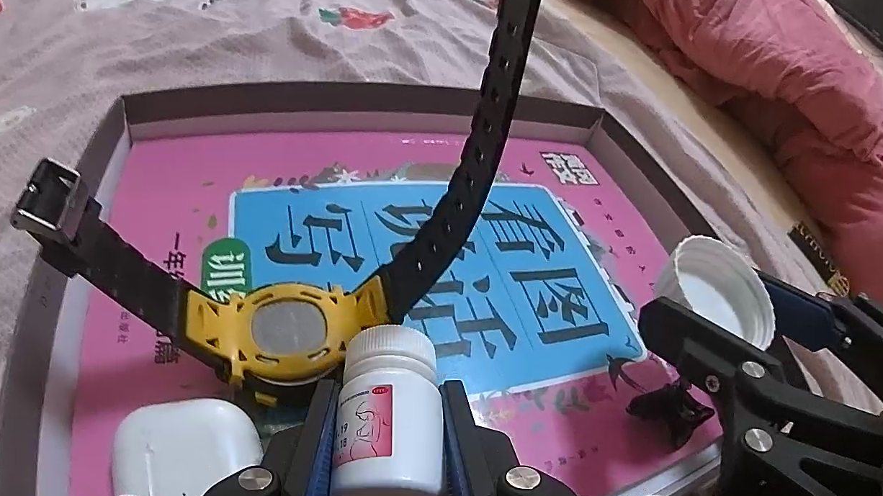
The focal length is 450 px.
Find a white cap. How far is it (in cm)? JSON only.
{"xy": [387, 345], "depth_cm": 11.2}
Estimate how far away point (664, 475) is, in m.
0.137
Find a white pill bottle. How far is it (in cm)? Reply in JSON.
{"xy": [391, 423], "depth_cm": 9.3}
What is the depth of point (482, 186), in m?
0.098
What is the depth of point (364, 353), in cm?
11.3
